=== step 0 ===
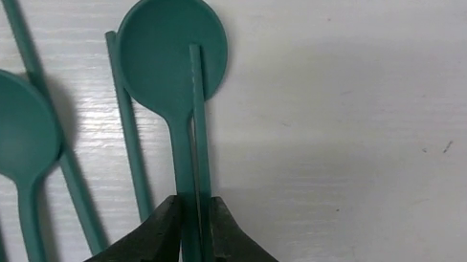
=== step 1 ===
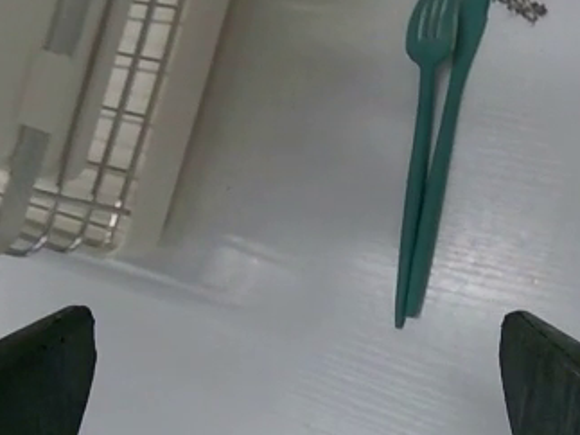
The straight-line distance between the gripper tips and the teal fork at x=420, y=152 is 221 mm.
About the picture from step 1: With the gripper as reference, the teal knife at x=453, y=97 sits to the right.
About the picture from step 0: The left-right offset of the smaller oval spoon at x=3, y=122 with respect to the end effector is 72 mm to the left.
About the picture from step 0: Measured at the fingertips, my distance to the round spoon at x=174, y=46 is 62 mm.
